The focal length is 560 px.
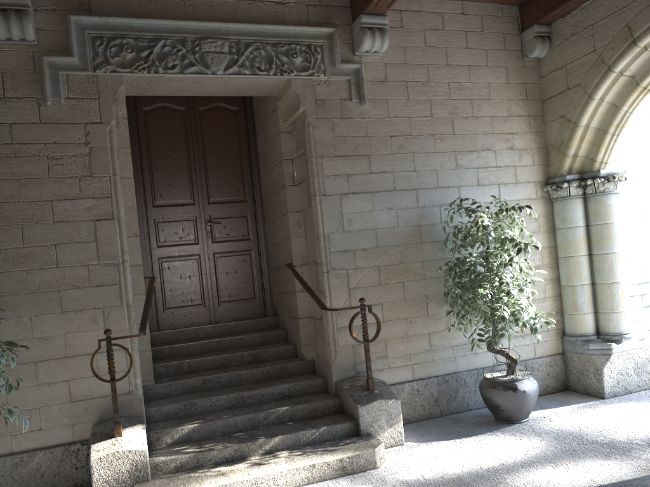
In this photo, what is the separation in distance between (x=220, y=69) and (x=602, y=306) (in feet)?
11.0

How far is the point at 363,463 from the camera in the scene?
10.7 ft

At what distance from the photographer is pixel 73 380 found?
3.41 m

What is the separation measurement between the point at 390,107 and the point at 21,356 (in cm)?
297

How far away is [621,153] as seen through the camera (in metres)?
4.88

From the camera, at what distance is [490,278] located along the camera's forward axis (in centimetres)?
383

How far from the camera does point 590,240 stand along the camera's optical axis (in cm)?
445

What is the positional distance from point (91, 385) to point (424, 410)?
7.60 ft

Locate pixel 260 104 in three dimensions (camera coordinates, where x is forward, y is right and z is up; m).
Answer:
(4.76, -0.55, 1.40)

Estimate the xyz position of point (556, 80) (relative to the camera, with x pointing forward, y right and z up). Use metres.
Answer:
(4.44, 1.83, 1.50)

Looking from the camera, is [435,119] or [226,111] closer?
[435,119]

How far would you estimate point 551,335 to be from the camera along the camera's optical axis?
4.59 meters

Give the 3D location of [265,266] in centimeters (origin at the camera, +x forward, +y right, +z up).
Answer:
(501, -53, 3)

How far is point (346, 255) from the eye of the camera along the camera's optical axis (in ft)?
13.2

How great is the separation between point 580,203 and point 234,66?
2.83 m

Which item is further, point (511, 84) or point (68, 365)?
point (511, 84)

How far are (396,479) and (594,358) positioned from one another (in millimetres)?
2114

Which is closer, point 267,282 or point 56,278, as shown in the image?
point 56,278

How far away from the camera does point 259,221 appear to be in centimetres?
500

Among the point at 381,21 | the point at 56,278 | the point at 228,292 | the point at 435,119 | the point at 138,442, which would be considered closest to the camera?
the point at 138,442

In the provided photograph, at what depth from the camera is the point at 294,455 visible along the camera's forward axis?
3326 mm

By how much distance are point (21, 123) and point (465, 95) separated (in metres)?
3.12

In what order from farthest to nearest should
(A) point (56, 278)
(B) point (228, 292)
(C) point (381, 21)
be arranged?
(B) point (228, 292) → (C) point (381, 21) → (A) point (56, 278)
